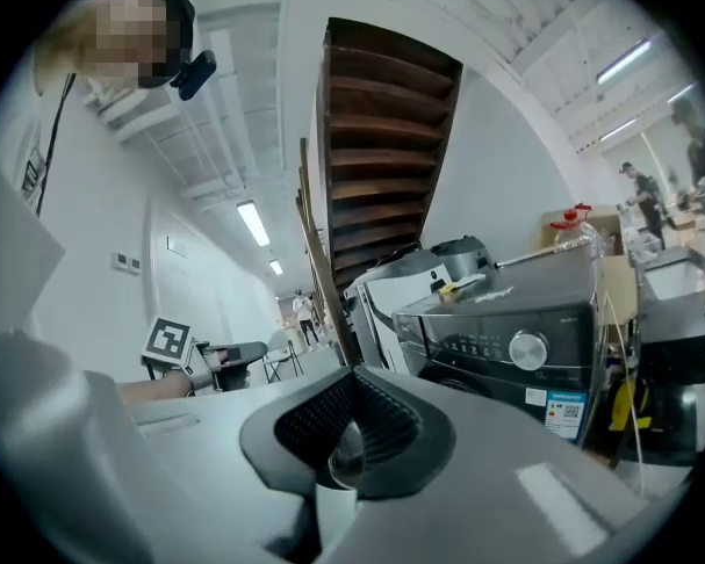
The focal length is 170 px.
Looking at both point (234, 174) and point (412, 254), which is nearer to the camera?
point (412, 254)

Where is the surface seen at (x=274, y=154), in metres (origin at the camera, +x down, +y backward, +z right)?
(-1.222, -1.400, -0.747)

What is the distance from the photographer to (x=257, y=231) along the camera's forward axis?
7.664 feet

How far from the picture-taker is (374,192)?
4.752ft

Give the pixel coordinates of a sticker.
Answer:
(565, 410)

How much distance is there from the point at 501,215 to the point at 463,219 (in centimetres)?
37.0

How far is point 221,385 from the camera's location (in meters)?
0.21

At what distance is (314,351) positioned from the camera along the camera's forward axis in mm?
3903

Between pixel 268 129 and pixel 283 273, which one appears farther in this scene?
pixel 283 273

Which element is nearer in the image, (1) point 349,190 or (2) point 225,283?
(1) point 349,190

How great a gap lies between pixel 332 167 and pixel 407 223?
3.870ft

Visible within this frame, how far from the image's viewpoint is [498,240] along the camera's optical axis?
1.24 m

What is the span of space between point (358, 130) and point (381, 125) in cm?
19.6

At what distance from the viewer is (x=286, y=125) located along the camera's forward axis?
41.74 inches

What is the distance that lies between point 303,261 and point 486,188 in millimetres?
4138

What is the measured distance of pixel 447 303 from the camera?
0.45m

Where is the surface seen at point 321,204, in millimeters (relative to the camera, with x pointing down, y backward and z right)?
(-692, -1491, -281)

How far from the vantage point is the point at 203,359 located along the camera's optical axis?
189mm
